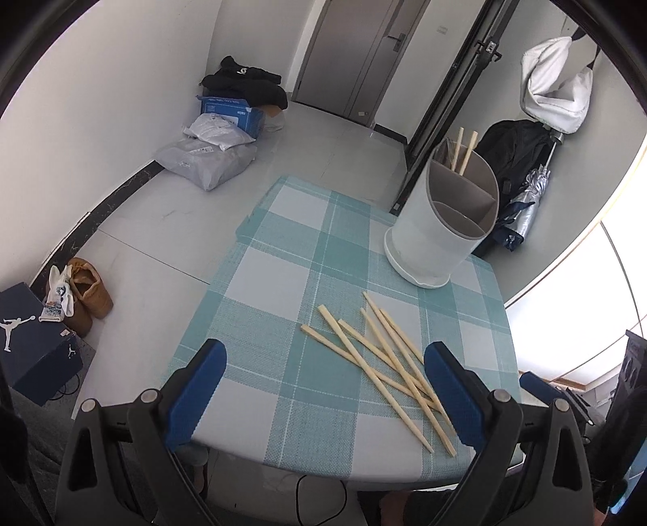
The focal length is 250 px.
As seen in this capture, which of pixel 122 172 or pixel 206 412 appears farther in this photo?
pixel 122 172

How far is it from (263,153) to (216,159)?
16.58 inches

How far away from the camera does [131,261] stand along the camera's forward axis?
63.4 centimetres

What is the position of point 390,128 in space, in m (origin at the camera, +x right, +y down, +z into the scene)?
(0.677, -1.488, 2.136)

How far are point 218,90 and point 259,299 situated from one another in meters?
1.172

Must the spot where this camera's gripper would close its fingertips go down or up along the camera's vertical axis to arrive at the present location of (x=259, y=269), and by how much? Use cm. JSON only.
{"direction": "up", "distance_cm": 4.2}

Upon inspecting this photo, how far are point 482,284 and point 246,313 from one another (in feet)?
1.289

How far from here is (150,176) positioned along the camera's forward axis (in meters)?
0.851

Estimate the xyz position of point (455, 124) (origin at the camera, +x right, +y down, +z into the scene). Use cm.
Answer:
(61.4, -70.7, 88.5)

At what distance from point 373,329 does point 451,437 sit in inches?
6.05

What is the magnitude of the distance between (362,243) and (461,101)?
34.84 inches

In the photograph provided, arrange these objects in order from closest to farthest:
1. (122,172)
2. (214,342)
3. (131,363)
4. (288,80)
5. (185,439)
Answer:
1. (185,439)
2. (214,342)
3. (131,363)
4. (122,172)
5. (288,80)

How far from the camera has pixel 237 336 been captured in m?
0.208

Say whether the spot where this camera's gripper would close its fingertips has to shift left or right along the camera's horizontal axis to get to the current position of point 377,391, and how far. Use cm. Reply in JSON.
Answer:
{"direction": "right", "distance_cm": 5.2}

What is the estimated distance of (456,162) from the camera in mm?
256

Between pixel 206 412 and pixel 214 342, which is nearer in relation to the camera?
pixel 214 342

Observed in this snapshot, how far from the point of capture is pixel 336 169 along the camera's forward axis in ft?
4.434

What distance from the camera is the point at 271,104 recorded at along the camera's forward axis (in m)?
1.104

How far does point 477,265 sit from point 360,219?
0.253m

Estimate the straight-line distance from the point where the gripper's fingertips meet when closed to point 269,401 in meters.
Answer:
0.096

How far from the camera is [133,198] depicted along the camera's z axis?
774 millimetres

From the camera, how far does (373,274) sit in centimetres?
31.2

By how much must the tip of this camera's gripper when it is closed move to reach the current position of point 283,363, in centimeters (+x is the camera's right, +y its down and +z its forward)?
(-3.5, 4.1, 7.8)

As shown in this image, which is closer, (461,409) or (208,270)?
(461,409)

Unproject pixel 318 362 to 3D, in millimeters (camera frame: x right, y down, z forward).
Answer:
(-5, 79, 219)

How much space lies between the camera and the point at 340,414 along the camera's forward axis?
0.193m

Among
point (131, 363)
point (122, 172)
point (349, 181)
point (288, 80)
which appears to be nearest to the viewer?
point (131, 363)
